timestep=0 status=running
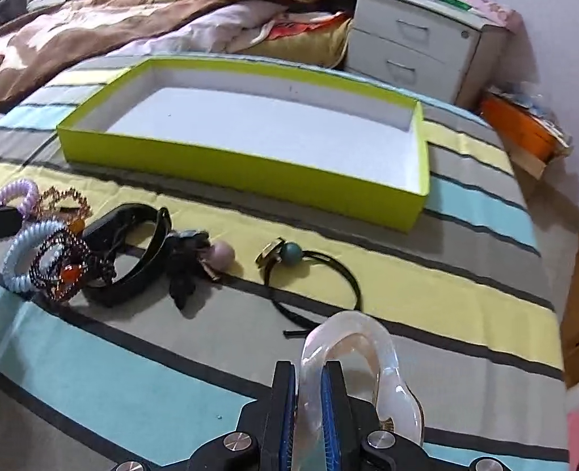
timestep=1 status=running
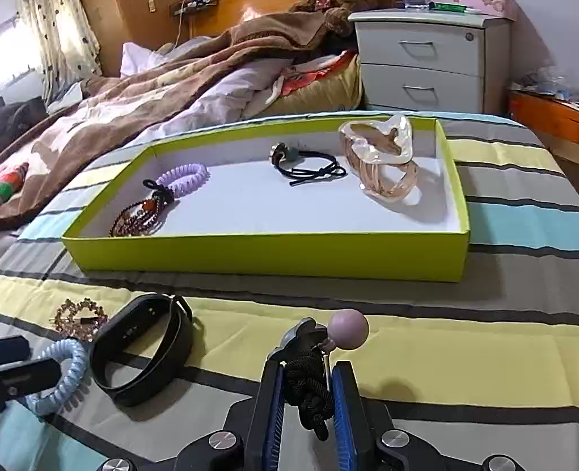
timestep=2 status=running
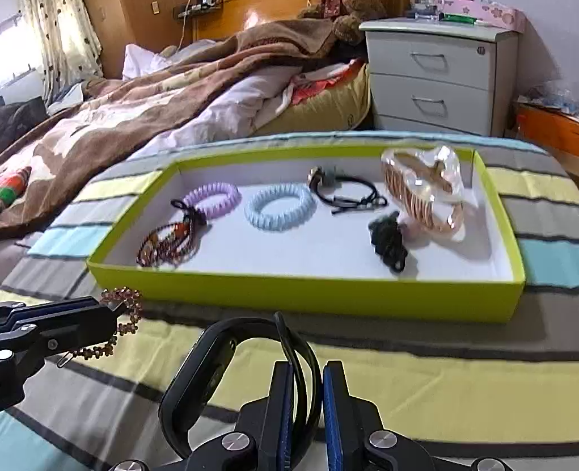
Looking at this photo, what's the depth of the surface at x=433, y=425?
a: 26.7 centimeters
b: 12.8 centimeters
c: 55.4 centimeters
b
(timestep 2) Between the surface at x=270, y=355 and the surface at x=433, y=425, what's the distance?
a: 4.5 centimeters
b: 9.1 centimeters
b
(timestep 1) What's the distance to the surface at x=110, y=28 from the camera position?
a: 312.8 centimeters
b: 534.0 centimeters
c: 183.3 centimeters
c
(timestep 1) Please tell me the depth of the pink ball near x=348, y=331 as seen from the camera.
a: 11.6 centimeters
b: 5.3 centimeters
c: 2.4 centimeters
a
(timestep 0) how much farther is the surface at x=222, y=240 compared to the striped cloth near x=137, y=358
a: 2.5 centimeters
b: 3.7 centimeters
b
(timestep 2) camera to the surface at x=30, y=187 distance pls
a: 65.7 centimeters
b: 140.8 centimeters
a
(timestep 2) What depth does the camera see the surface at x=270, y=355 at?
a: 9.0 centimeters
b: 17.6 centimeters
b
